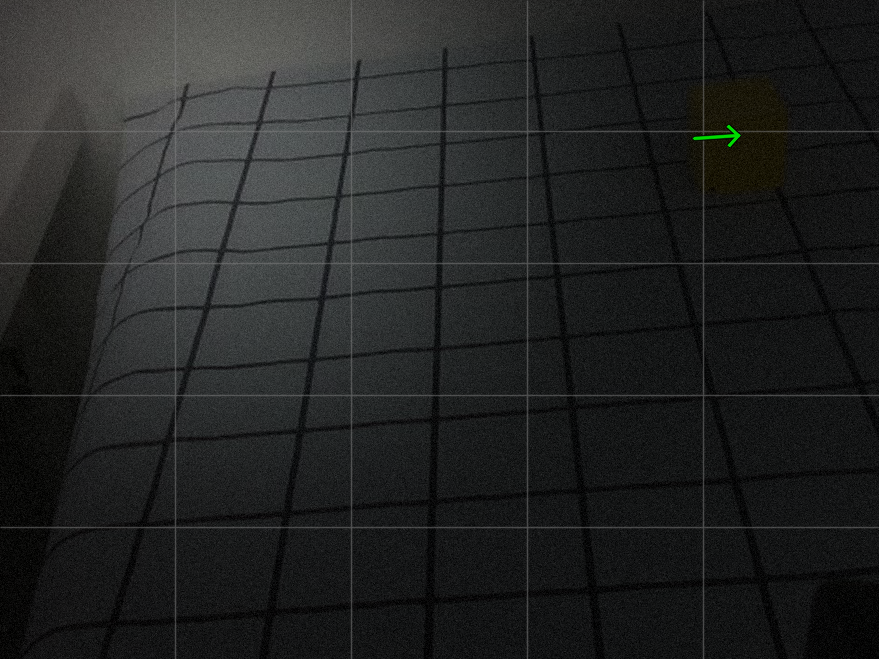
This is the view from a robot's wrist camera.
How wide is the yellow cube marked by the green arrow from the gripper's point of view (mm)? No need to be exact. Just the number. 41
